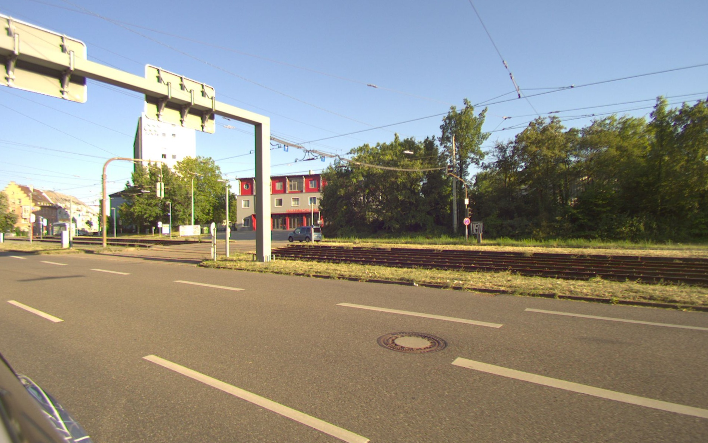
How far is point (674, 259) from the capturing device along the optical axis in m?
15.8

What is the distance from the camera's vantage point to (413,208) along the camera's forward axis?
140 ft

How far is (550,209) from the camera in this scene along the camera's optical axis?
3775 centimetres

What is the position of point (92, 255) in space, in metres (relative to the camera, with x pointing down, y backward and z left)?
(1.96, -21.96, 15.63)

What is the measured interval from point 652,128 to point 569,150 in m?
7.39

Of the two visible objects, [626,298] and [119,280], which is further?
[119,280]

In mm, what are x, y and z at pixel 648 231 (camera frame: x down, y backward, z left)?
(735, -29822, -23177)

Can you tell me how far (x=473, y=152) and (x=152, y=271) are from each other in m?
36.4

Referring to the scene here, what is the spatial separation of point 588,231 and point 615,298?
28152mm

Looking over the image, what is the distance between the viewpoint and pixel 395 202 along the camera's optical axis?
45194 millimetres

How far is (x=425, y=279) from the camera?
397 inches

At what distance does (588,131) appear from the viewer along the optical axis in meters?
40.4

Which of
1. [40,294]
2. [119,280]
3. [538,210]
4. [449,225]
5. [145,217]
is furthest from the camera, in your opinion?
[145,217]

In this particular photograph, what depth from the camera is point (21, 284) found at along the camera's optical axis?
9765mm

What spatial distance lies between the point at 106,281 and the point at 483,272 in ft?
35.4

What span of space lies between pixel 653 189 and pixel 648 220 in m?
4.05

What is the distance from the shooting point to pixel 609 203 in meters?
32.4

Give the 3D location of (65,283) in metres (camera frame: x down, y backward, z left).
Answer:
(1.60, -9.84, 7.73)

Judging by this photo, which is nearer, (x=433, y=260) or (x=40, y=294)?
(x=40, y=294)

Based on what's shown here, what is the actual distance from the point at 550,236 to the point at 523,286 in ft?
89.2

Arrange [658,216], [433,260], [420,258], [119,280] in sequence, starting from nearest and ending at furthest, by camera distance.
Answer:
[119,280] → [433,260] → [420,258] → [658,216]

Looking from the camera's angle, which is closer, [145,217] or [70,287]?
[70,287]

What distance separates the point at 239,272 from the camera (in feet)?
43.8
